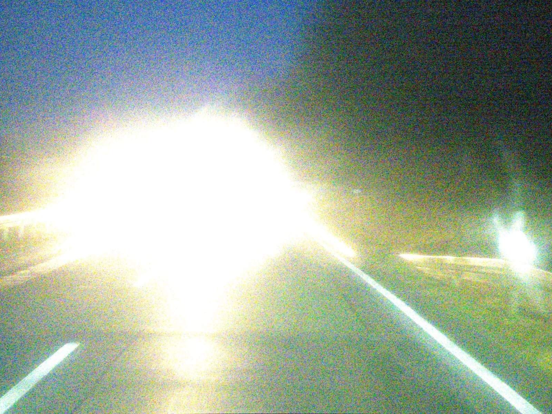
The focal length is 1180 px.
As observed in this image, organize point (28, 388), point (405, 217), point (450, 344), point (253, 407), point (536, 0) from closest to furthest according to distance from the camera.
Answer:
point (253, 407), point (28, 388), point (450, 344), point (536, 0), point (405, 217)

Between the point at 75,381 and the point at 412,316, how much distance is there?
5.83 meters

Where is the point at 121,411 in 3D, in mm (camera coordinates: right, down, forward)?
(-1015, 1335, 7791)

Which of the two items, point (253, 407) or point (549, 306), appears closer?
point (253, 407)

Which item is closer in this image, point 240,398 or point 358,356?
point 240,398

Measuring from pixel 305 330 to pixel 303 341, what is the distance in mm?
240

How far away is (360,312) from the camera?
551 inches

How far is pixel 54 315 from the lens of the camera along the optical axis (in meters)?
13.3

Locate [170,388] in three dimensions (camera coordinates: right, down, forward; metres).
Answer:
(-0.79, 1.35, 8.87)

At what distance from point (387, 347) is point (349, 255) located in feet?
43.9

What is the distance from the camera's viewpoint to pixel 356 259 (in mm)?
22862

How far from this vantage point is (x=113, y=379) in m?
9.07

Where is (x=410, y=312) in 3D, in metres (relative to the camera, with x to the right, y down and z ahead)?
(1.60, 1.25, 14.03)

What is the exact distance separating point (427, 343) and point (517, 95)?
804 inches

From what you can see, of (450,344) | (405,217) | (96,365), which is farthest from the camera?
(405,217)

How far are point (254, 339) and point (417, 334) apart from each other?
1.77 m

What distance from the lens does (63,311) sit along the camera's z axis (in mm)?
13648

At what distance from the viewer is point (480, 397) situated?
344 inches

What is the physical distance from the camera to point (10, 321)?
12948mm

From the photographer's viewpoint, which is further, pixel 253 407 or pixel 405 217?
pixel 405 217

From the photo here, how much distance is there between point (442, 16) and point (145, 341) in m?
27.3

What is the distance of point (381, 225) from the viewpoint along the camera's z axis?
33.8 metres

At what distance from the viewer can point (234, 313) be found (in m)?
13.8
